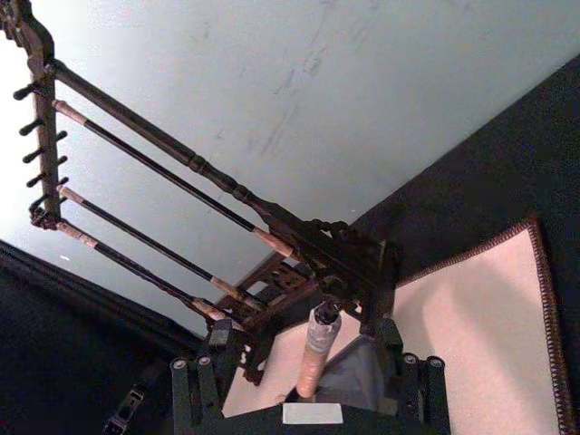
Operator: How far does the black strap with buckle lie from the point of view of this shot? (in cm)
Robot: about 44.6 centimeters
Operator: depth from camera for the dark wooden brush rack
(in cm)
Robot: about 30.6 centimeters
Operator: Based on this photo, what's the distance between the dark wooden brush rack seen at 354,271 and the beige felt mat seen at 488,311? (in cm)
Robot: about 11.0 centimeters
